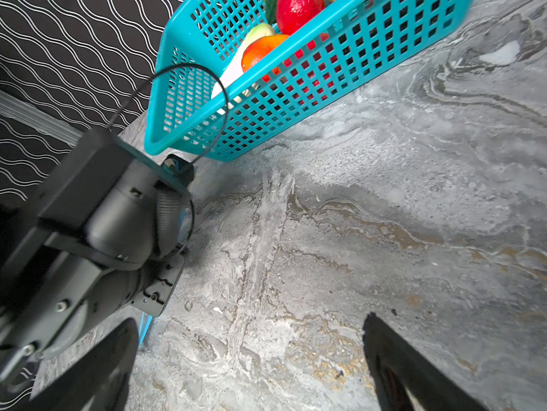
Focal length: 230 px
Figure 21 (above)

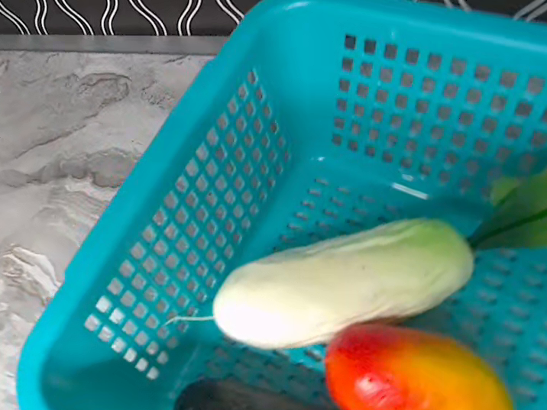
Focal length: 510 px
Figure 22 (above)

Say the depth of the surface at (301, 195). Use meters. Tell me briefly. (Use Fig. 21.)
Looks like 0.246 m.
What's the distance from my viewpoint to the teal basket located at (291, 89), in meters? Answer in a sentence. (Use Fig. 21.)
It's 0.222 m away.
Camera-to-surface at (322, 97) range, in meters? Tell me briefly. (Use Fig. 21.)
0.248 m from the camera.
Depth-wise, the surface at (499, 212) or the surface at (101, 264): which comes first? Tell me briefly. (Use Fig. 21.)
the surface at (101, 264)
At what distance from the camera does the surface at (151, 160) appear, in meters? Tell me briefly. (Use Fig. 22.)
0.270 m.
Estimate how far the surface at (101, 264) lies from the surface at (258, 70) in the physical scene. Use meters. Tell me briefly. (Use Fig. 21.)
Just about 0.167 m.
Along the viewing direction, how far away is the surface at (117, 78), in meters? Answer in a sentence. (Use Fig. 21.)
The surface at (117, 78) sits about 0.537 m away.
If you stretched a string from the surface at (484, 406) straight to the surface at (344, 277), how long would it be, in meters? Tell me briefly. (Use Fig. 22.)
Approximately 0.076 m.
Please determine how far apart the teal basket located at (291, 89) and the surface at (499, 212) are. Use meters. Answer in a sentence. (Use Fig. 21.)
That's roughly 0.179 m.
